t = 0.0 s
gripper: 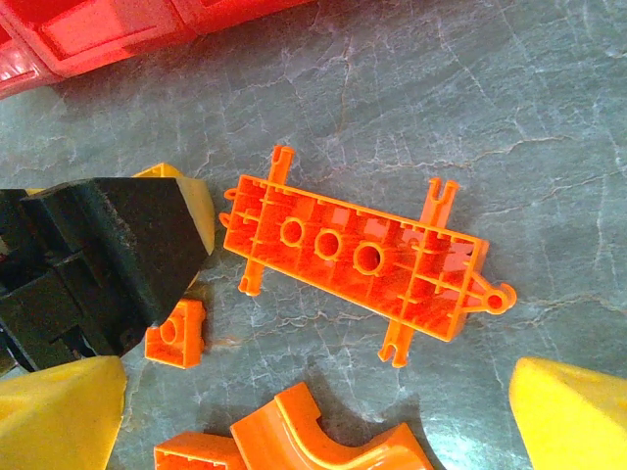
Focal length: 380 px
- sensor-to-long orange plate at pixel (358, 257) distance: 0.128 m
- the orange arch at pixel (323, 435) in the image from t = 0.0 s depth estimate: 0.149 m
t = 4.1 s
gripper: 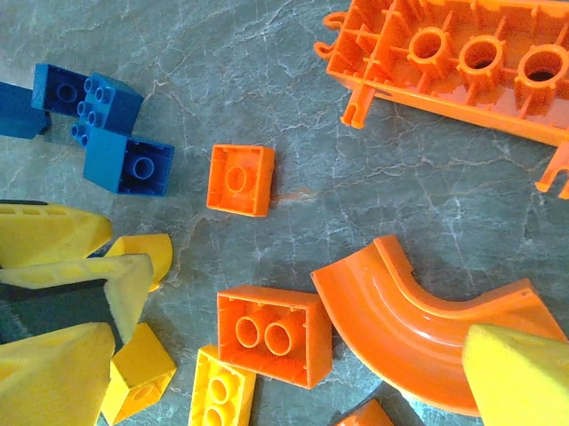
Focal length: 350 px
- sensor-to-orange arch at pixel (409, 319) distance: 0.120 m
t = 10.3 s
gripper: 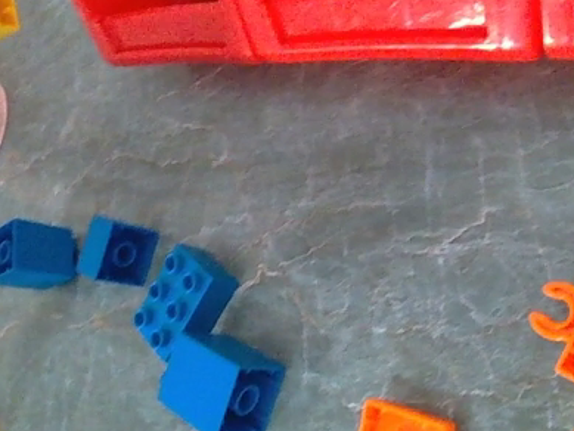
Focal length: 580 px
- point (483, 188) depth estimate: 0.214 m
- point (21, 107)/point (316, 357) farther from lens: point (21, 107)
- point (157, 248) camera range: 0.316 m
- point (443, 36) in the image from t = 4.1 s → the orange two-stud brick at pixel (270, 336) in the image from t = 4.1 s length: 0.124 m
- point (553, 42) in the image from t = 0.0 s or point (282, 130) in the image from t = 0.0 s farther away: point (282, 130) in the image from t = 0.0 s
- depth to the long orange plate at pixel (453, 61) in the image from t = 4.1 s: 0.111 m
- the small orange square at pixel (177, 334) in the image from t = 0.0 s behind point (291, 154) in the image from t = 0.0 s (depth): 0.039 m
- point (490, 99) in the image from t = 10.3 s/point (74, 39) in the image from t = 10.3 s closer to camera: point (490, 99) in the image from t = 10.3 s
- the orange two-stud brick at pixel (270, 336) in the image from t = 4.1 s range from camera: 0.143 m
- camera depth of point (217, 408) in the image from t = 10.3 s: 0.227 m
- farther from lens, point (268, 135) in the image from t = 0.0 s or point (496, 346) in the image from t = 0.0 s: point (268, 135) in the image from t = 0.0 s
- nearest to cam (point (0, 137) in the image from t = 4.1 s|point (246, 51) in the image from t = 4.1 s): point (246, 51) in the image from t = 4.1 s
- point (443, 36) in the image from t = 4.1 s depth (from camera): 0.104 m
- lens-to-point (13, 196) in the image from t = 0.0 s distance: 0.131 m
